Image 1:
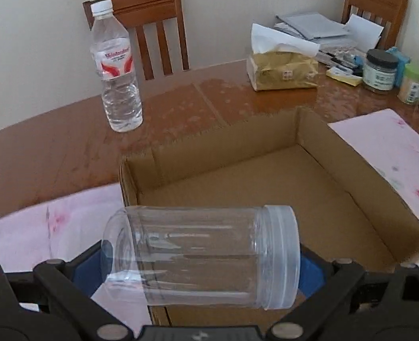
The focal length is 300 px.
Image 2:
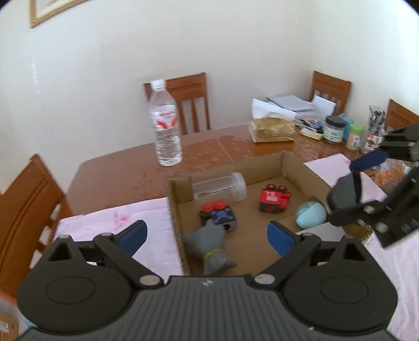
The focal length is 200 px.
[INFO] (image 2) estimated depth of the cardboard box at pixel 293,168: 361 millimetres
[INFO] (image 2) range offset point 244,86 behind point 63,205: 828 millimetres
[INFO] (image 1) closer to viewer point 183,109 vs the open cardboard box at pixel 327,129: the open cardboard box at pixel 327,129
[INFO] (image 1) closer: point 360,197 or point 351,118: point 360,197
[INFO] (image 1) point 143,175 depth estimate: 348 millimetres
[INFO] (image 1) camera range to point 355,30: 1181 millimetres
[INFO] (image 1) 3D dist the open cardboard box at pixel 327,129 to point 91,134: 379 millimetres
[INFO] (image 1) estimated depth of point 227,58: 1332 millimetres
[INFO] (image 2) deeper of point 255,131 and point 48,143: point 48,143
